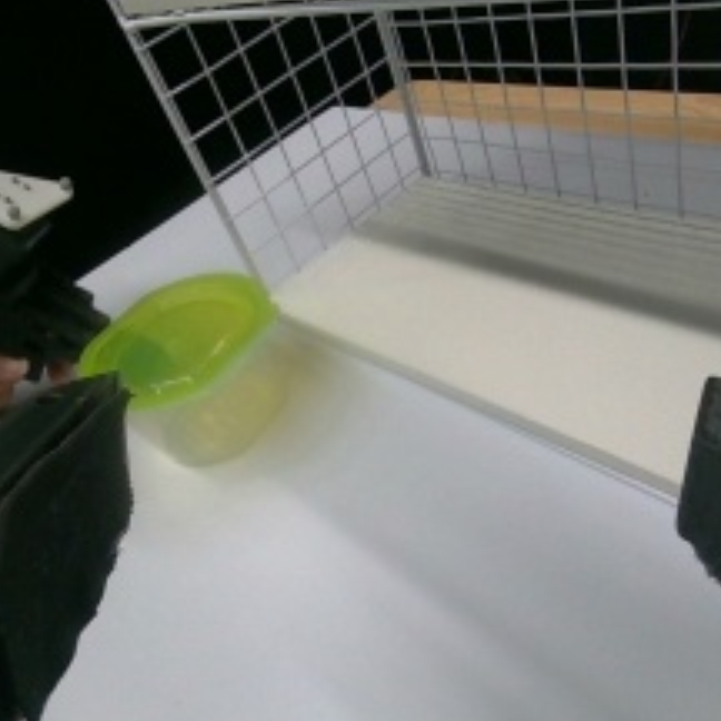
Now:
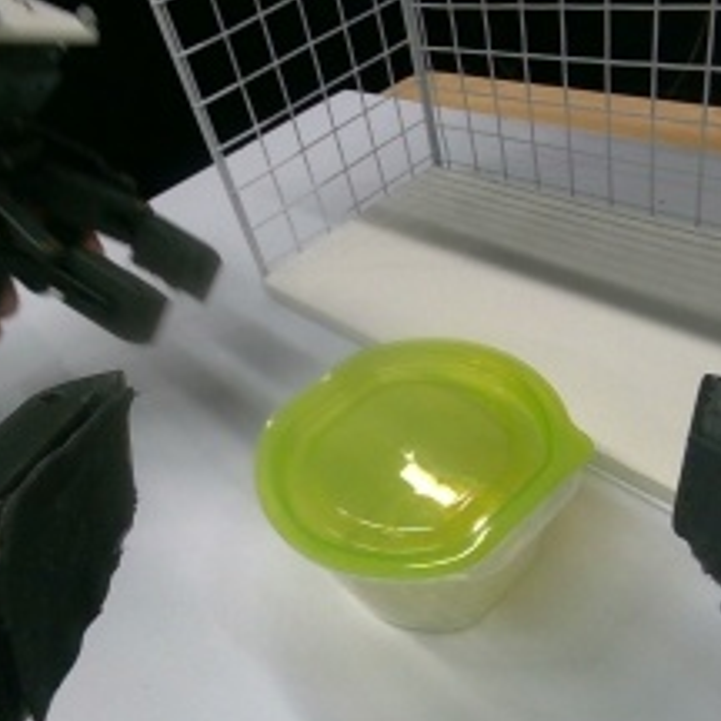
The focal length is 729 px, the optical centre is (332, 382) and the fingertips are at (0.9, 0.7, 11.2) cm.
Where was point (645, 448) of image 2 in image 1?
[643, 440]
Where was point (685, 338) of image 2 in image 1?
[674, 330]
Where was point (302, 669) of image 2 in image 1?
[319, 670]
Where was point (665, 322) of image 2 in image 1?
[654, 315]
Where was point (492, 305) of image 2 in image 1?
[488, 309]
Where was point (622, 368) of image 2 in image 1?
[616, 364]
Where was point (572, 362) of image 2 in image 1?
[567, 361]
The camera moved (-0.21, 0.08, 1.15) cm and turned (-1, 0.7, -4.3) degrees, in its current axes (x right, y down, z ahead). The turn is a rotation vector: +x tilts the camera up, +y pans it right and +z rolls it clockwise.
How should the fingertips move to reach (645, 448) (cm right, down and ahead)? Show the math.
In image 1: (643, 440)
Lens distortion: small
Corrected for the turn = (643, 440) rotated by (1, -0.7, 4.3) degrees = (627, 450)
Shift in x = 627 - 645 = -18 px
Pixels from centre = 627 - 332 = 295 px
Depth = (focal length · move right - pixels from centre · move ahead) / shift = (729 · (-0.21) - 295 · 1.15) / (-18) = (-153.09 - 339.25) / (-18) = -492.34 / (-18) = 27.4 cm
Right of the camera = (x - centre x) · depth / focal length = (645 - 332) · 27.4 / 729 = 11.8 cm
Down from the camera = (y - centre y) · depth / focal length = (448 - 382) · 27.4 / 729 = 2.5 cm
Offset = (right, down, depth) - fingertips = (11.8, 2.5, 27.4) - (0.9, 0.7, 11.2) = (10.9, 1.8, 16.2) cm
If I closed now, would that point be between the fingertips? no
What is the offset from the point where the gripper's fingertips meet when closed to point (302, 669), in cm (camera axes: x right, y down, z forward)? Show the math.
In image 1: (319, 670)
Lens distortion: small, but the point shifts too little to triangulate reliably
Estimated depth ≈ 25.9 cm
Right of the camera = (x - centre x) · depth / focal length = (302 - 332) · 25.9 / 729 = -1.1 cm
Down from the camera = (y - centre y) · depth / focal length = (669 - 382) · 25.9 / 729 = 10.2 cm
Offset = (right, down, depth) - fingertips = (-1.1, 10.2, 25.9) - (0.9, 0.7, 11.2) = (-2.0, 9.5, 14.7) cm
If I closed now, would that point be between the fingertips? no
